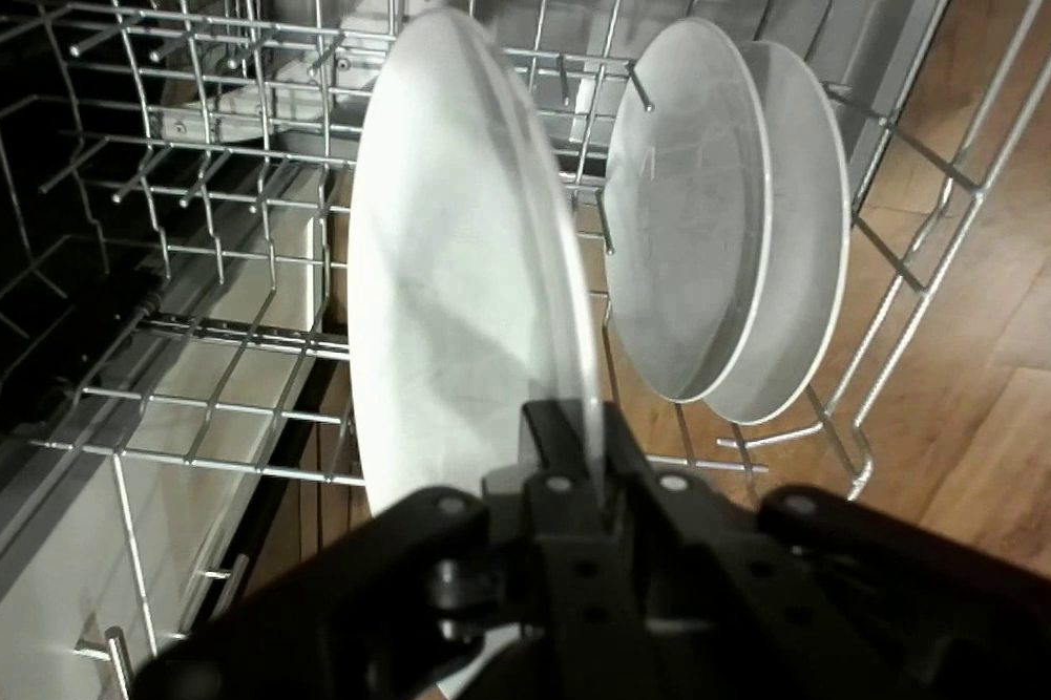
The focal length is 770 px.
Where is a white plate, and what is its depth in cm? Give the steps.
Location: (775, 365)
Opposite edges: (768, 418), (803, 61)
Size in the image = √((803 − 768)² + (418 − 61)²) = 359 px
Actual size ≈ 16.6 cm
Depth = focal length × actual size / size in the image = 770 × 16.6 / 359 = 35.6 cm
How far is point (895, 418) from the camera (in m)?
1.36
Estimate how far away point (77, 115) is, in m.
0.54
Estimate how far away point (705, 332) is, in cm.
39.0
